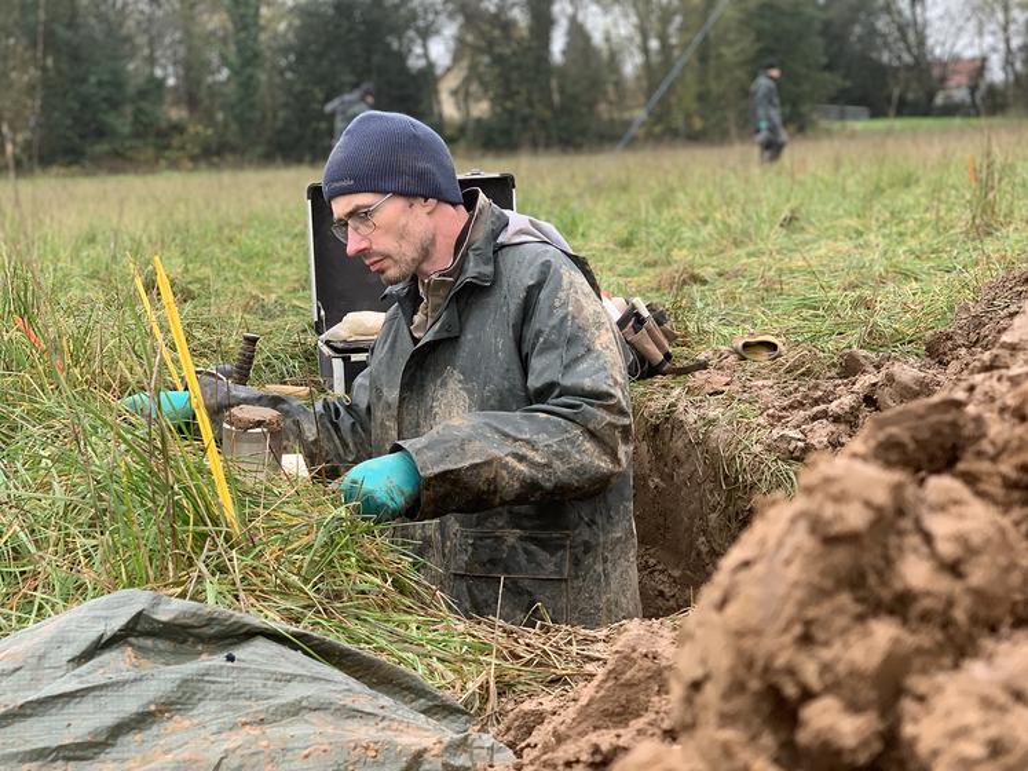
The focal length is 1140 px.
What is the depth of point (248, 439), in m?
3.354
